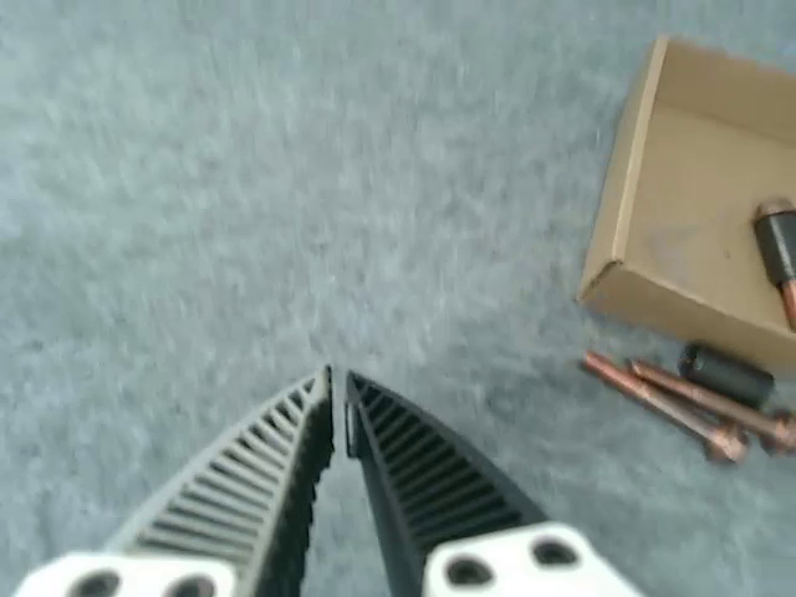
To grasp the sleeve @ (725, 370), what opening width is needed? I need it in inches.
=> ~0.7 inches
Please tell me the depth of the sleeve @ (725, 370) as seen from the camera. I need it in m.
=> ~0.231 metres
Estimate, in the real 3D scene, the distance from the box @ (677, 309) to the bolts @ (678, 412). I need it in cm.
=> ~4.2 centimetres
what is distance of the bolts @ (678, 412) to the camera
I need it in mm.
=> ~230 millimetres
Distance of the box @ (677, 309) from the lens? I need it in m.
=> ~0.228 metres
